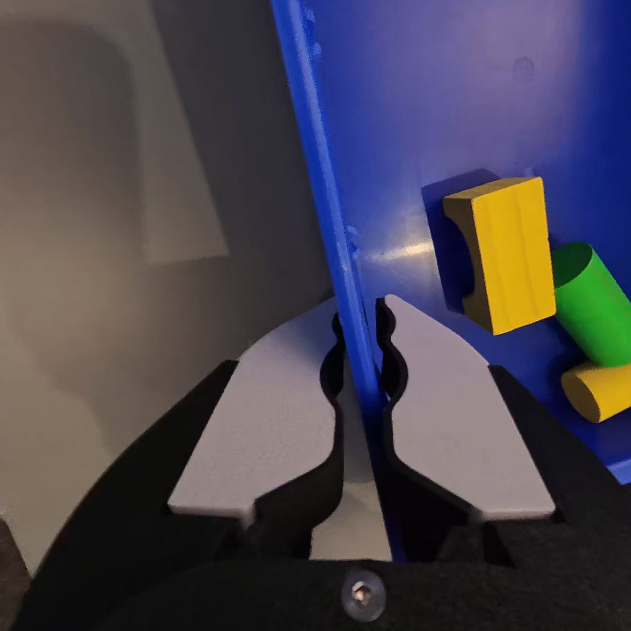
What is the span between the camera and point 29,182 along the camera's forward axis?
0.16m

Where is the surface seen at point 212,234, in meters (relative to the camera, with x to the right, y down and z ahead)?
(-0.042, -0.034, 0.172)

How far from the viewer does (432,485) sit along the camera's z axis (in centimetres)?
6.4

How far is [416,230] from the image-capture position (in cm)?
17.1

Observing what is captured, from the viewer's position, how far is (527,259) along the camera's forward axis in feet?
0.47

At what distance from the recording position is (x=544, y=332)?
0.19 m

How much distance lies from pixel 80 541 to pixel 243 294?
126 mm

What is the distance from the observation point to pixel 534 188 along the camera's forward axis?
13.7 centimetres

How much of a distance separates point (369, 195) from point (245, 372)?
0.344 ft

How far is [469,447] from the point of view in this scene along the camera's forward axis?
0.230 feet

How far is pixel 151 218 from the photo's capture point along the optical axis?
16.9cm

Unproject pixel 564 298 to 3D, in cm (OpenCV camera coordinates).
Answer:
(11.3, -0.8, 16.0)

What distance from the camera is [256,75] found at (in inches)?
6.15

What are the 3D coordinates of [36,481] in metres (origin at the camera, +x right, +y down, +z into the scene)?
(-0.128, 0.078, 0.200)

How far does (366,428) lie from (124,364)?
0.13 meters
